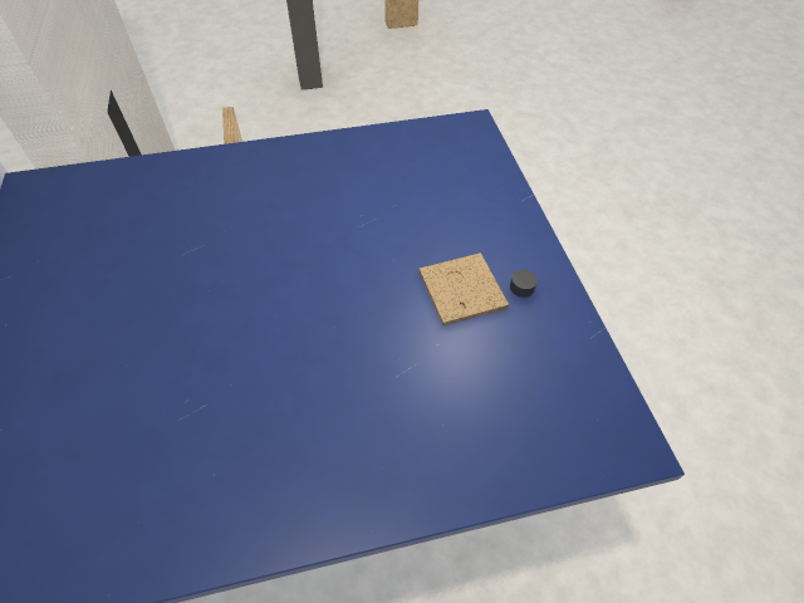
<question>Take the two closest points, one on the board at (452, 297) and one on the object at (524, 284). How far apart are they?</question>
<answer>Approx. 2 centimetres</answer>
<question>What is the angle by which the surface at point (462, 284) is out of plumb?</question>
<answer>Approx. 85°</answer>
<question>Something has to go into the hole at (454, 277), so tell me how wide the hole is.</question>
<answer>Approx. 3 centimetres</answer>
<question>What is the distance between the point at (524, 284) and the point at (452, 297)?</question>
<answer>Approx. 13 centimetres</answer>
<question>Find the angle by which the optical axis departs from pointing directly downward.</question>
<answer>Approx. 36°</answer>
